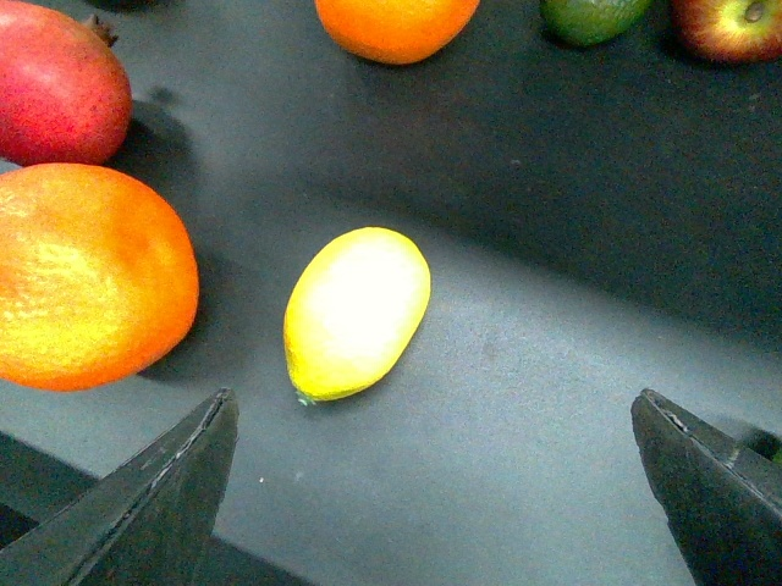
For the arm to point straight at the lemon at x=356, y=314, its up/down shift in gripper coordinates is 1.4 inches down.
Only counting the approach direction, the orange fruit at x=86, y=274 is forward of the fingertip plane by 3.1 inches.
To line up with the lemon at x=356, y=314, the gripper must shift left.
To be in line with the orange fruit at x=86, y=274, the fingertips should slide 4.7 inches to the left.
